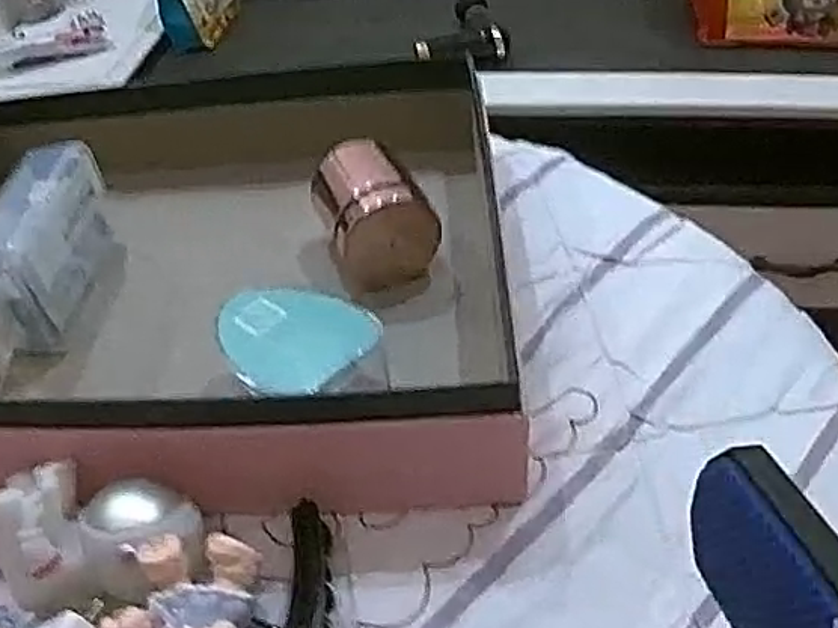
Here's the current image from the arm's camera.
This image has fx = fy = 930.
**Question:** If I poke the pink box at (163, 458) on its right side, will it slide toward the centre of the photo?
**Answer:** No

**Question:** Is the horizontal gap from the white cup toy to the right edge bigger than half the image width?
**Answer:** Yes

